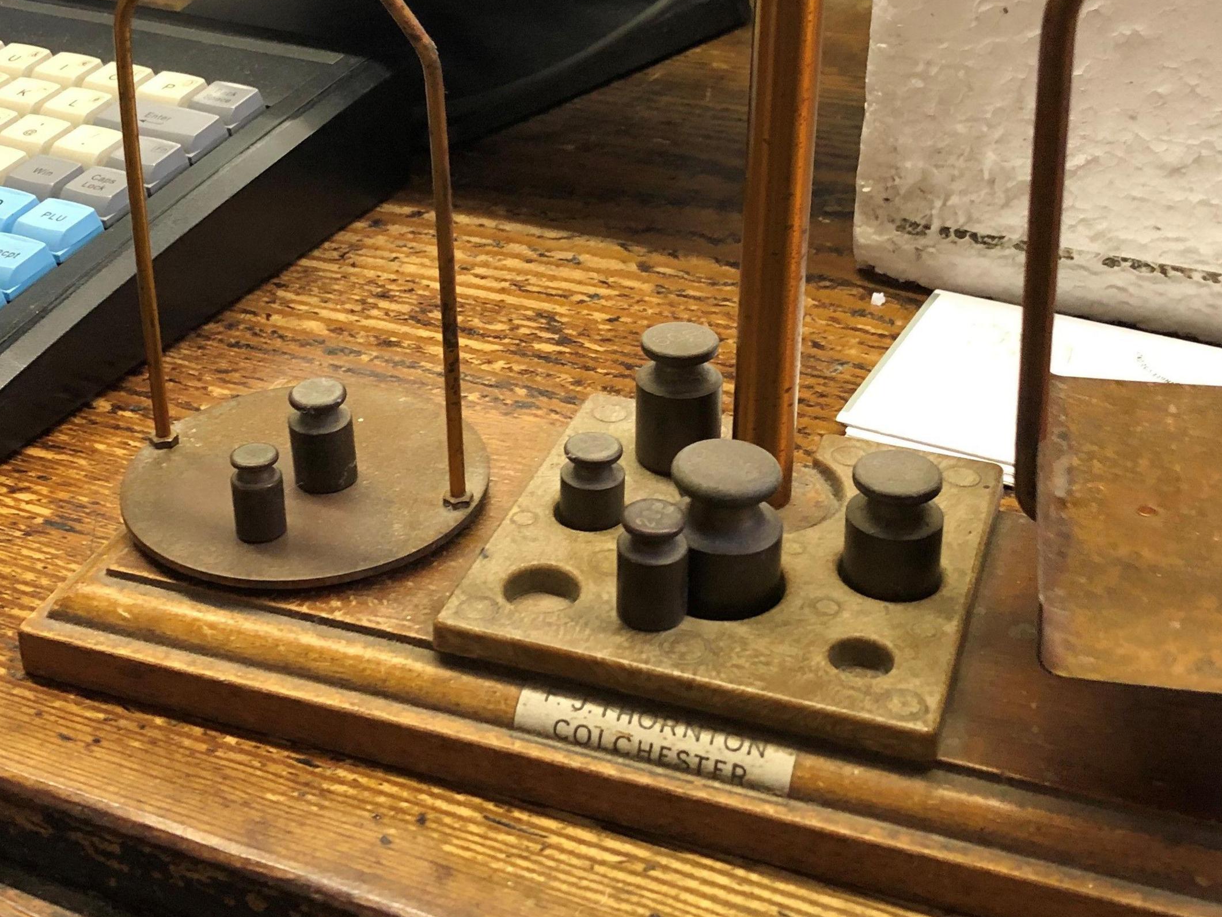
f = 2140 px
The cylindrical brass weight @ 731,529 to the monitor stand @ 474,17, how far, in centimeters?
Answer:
It's about 32.2 cm.
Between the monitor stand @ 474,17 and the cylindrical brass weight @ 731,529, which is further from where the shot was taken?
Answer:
Probably the monitor stand.
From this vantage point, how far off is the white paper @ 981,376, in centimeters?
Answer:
That's 52.0 cm.
